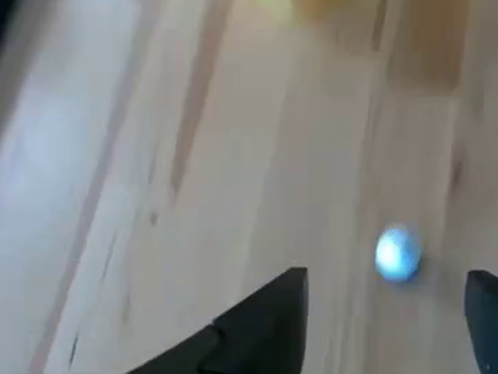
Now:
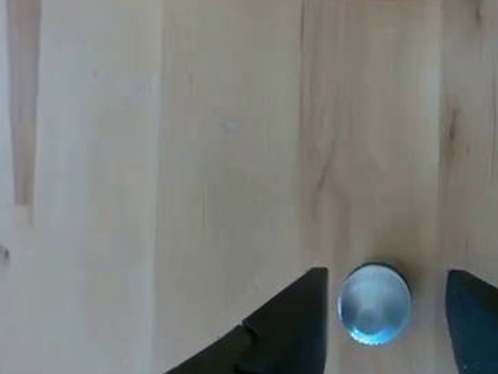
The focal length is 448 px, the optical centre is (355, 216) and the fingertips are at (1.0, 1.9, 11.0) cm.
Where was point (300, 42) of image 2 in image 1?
[367, 113]
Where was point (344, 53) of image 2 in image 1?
[394, 121]
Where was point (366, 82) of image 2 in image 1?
[406, 139]
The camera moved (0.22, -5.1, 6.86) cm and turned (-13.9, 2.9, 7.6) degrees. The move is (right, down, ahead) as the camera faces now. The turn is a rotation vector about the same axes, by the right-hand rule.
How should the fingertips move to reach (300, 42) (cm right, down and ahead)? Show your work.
In image 1: (367, 113)
Lens distortion: small
Corrected for the turn = (367, 113) rotated by (13.9, -2.9, -7.6) degrees = (322, -10)
Disparity in y = -10 - 42 = -52 px
Pixels from centre = -10 - 216 = -226 px
Depth = (focal length * move down - pixels from centre * move ahead) / disparity = (448 * (-5.1) - (-226) * 6.86) / (-52) = (-2284.8 - (-1550.36)) / (-52) = -734.44 / (-52) = 14.1 cm
Right of the camera = (x - centre x) * depth / focal length = (300 - 355) * 14.1 / 448 = -1.7 cm
Down from the camera = (y - centre y) * depth / focal length = (42 - 216) * 14.1 / 448 = -5.5 cm
From the fingertips = (right, down, depth) - fingertips = (-1.7, -5.5, 14.1) - (1.0, 1.9, 11.0) = (-2.7, -7.4, 3.1) cm
Would closing now pinch that exact spot? no
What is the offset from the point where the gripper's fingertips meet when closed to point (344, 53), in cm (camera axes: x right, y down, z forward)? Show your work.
In image 1: (394, 121)
Lens distortion: small
Corrected for the turn = (394, 121) rotated by (13.9, -2.9, -7.6) degrees = (352, -4)
Disparity in y = -4 - 53 = -57 px
Pixels from centre = -4 - 216 = -220 px
Depth = (focal length * move down - pixels from centre * move ahead) / disparity = (448 * (-5.1) - (-220) * 6.86) / (-57) = (-2284.8 - (-1509.2)) / (-57) = -775.6 / (-57) = 13.6 cm
Right of the camera = (x - centre x) * depth / focal length = (344 - 355) * 13.6 / 448 = -0.3 cm
Down from the camera = (y - centre y) * depth / focal length = (53 - 216) * 13.6 / 448 = -4.9 cm
From the fingertips = (right, down, depth) - fingertips = (-0.3, -4.9, 13.6) - (1.0, 1.9, 11.0) = (-1.3, -6.8, 2.6) cm
Would closing now pinch that exact spot? no
